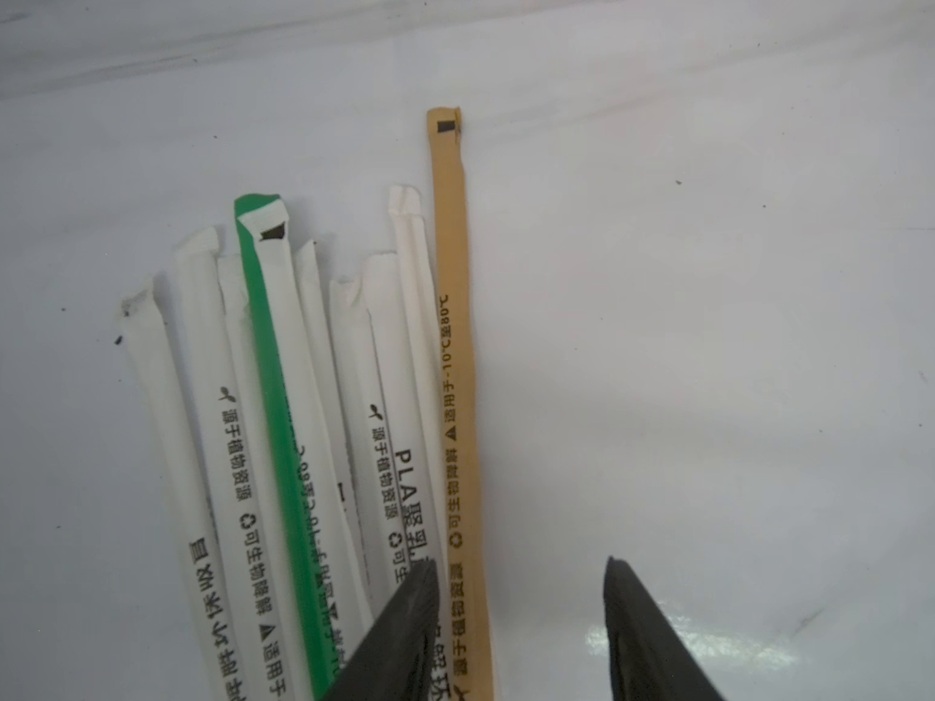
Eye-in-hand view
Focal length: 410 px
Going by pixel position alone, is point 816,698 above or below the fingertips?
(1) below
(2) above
(1)

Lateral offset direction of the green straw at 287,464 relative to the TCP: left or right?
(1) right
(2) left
(2)

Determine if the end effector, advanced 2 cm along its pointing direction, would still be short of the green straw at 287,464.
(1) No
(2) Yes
(2)

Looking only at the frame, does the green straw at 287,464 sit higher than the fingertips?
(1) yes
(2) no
(1)

